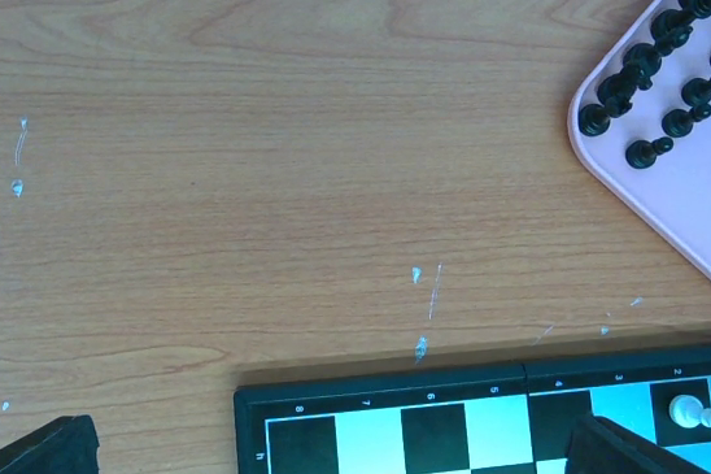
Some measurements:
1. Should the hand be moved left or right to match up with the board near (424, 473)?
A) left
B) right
B
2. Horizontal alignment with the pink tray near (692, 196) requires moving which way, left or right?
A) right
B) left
A
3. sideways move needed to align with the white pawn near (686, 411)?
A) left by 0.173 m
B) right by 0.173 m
B
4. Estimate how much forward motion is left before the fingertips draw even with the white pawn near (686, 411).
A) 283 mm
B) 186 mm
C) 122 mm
C
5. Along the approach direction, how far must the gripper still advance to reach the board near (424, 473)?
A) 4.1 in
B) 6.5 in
A
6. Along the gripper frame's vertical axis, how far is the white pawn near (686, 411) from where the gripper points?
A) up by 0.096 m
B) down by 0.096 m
B
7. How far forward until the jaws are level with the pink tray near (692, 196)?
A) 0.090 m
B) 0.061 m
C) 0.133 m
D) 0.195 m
D
